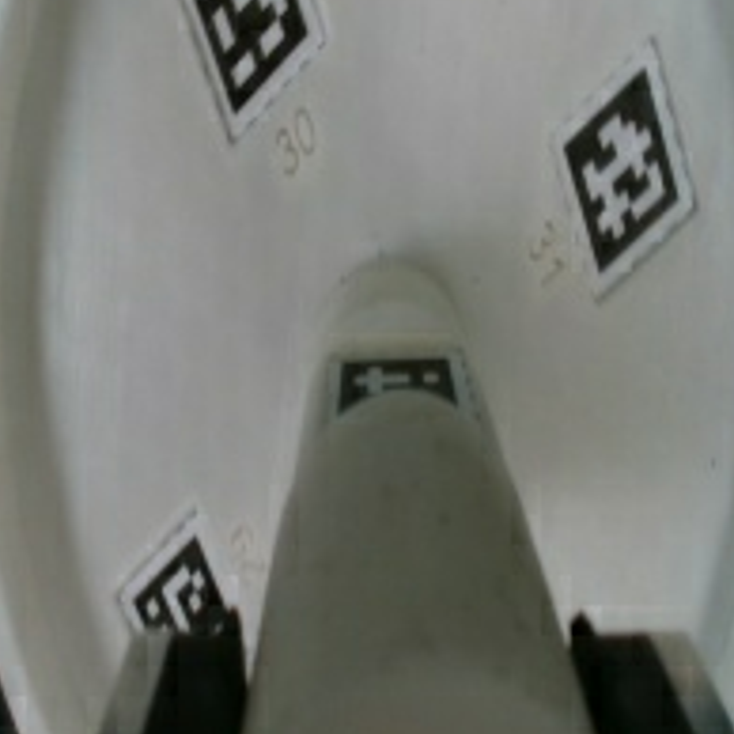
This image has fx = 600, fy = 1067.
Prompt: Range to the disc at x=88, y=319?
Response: Approx. 5.8 inches.

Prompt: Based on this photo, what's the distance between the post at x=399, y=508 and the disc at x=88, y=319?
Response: Approx. 4.1 inches.

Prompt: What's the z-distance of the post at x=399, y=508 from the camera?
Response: Approx. 2.9 inches.

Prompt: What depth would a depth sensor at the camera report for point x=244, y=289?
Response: Approx. 5.7 inches.

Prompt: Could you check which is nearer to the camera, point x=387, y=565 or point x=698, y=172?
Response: Point x=387, y=565.

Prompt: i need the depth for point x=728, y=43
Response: Approx. 5.3 inches.

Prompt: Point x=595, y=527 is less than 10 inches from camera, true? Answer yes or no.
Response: Yes.

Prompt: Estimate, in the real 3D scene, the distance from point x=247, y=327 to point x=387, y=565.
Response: Approx. 3.5 inches.

